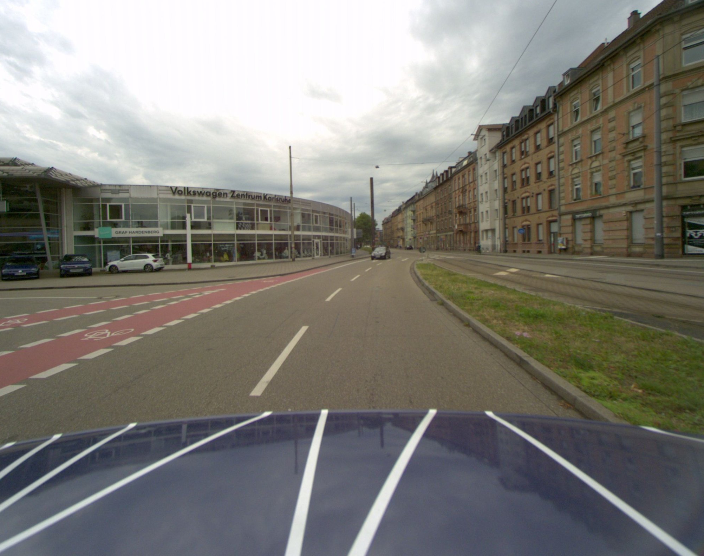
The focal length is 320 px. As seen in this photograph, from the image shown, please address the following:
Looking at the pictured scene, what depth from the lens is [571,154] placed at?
1201 inches

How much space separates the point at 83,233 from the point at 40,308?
61.7ft

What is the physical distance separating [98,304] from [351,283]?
395 inches

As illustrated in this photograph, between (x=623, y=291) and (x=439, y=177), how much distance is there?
225ft

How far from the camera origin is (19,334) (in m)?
6.88

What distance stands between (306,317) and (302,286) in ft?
22.3

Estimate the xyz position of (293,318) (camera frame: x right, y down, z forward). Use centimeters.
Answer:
(-149, 97, 785)

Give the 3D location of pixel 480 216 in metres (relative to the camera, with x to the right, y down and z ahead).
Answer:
(19.26, -9.49, 50.25)

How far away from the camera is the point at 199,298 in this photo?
11.6 metres

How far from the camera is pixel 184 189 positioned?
26490mm

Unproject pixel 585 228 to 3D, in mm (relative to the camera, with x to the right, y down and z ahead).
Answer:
(20143, -4422, 29629)

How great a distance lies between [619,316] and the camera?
755 centimetres

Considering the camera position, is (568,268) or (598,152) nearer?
(568,268)

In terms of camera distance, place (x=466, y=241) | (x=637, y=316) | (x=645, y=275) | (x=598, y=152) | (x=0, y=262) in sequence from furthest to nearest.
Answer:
(x=466, y=241) → (x=598, y=152) → (x=0, y=262) → (x=645, y=275) → (x=637, y=316)

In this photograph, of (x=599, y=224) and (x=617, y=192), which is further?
(x=599, y=224)

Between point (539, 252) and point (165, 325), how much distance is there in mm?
38497

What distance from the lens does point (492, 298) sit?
9100 mm

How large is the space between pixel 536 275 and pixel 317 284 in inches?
414

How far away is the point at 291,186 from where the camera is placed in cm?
3315

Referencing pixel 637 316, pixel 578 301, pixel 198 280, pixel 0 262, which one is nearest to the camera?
pixel 637 316

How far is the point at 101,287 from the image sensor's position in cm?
1596

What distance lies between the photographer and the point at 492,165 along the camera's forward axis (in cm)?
4570

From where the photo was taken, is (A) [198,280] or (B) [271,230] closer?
(A) [198,280]
